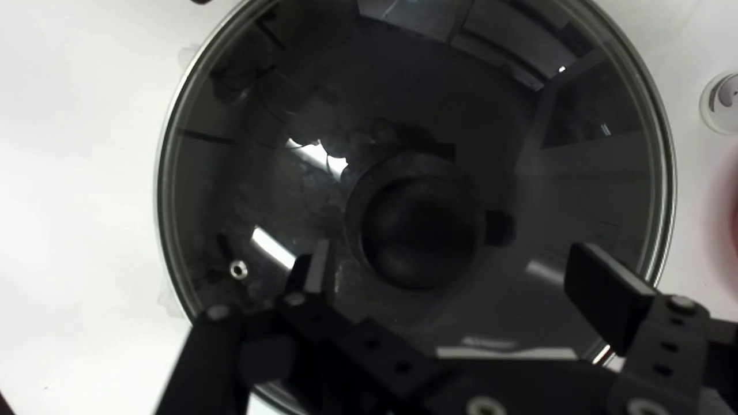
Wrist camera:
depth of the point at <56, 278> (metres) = 0.34
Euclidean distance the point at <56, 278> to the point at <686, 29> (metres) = 0.50
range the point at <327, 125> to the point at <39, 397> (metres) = 0.34
